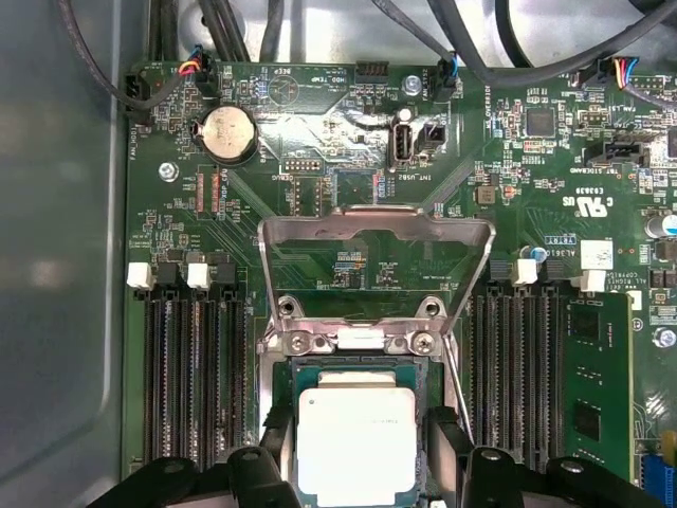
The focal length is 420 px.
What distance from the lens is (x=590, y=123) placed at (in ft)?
0.547

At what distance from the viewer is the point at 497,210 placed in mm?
165

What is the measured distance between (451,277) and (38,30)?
0.501 feet

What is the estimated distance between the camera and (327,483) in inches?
6.00

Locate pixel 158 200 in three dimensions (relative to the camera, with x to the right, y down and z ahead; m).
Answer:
(-0.069, -0.022, 0.161)

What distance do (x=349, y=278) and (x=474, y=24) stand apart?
124mm

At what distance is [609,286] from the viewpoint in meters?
0.165

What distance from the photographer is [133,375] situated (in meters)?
0.157

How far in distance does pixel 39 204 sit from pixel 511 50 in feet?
0.588

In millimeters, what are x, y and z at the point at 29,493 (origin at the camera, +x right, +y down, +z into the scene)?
(-84, 64, 113)

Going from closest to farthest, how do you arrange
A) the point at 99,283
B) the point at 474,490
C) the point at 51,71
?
the point at 474,490
the point at 51,71
the point at 99,283

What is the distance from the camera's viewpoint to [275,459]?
11.1 centimetres

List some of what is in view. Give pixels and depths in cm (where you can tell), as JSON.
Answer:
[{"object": "cpu", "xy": [354, 438], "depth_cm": 15.2}, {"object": "cover", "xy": [376, 224]}]

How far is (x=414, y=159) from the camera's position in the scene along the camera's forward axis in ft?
0.539

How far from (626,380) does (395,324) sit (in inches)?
2.99

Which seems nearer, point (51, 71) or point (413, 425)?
point (51, 71)

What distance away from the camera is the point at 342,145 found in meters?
0.164

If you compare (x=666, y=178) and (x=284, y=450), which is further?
(x=666, y=178)
